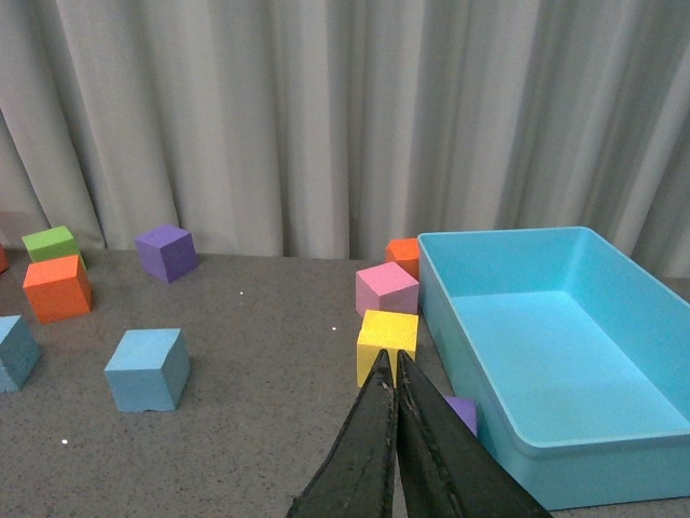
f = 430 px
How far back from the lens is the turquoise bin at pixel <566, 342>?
51.7cm
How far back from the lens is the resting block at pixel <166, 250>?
62.5cm
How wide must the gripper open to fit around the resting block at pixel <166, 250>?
8.2cm
